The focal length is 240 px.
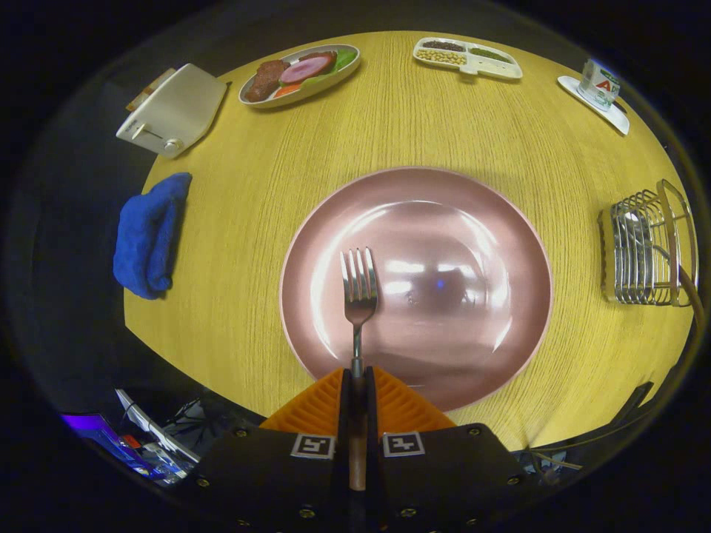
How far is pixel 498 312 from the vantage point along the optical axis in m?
0.15

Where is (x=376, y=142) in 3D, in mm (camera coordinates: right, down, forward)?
(20, -140, 209)

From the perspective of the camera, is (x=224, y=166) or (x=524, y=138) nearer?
(x=524, y=138)

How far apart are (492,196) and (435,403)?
176 mm

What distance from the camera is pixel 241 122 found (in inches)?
10.97

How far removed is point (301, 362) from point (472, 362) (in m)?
0.13

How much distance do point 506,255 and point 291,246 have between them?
158 mm

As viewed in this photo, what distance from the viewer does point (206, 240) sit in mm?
262

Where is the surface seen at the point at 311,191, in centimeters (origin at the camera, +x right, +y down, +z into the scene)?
(-4.2, -8.3, 22.1)

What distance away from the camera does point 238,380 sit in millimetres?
223

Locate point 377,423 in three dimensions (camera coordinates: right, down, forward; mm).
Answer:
(9, 72, 78)

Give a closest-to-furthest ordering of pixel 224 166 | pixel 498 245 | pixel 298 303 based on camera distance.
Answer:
pixel 498 245 → pixel 298 303 → pixel 224 166

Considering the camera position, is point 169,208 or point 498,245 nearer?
point 498,245

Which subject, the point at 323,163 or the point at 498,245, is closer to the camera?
the point at 498,245

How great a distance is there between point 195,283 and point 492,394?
1.118 feet

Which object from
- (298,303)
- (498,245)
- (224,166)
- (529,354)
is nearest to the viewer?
(529,354)

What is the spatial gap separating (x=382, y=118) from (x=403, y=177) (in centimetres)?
11.6

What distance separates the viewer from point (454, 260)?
6.55 inches

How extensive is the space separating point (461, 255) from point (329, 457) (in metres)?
0.16

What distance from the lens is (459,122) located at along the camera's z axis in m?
0.19

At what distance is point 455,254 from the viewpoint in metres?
0.17

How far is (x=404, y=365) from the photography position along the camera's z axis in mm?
166

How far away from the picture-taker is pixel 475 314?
0.16 m
